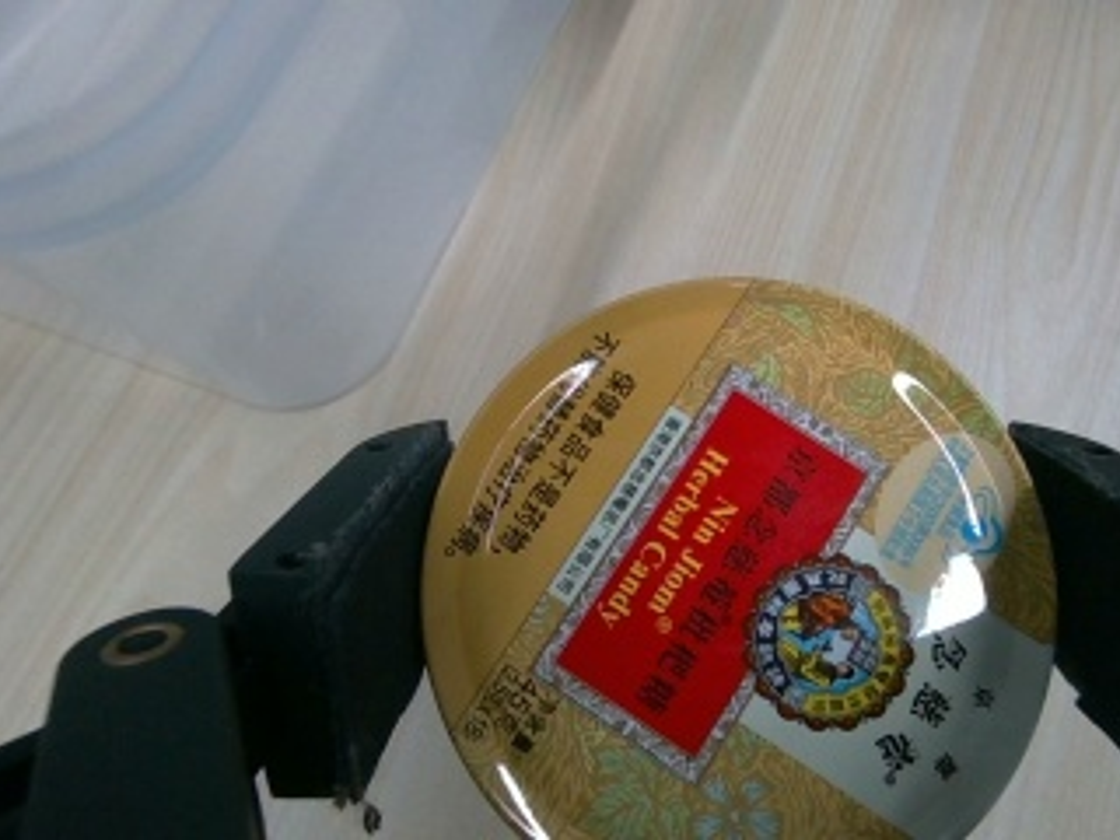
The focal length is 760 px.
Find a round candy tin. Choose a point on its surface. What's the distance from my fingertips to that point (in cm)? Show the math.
Where the fingertips would meet: pixel (727, 464), depth ≈ 11.2 cm
Round candy tin: pixel (743, 572), depth ≈ 7.7 cm
Forward = object depth - fingertip depth = 7.7 - 11.2 = -3.5 cm
Right of the fingertips ≈ -0.2 cm
Down from the fingertips ≈ 0.9 cm
Straight-line distance = √(forward² + right² + down²) = √((-3.5)² + (-0.2)² + 0.9²) = 3.6 cm
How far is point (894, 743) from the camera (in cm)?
7.5
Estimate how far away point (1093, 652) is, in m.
0.080
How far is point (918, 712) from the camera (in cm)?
7.6
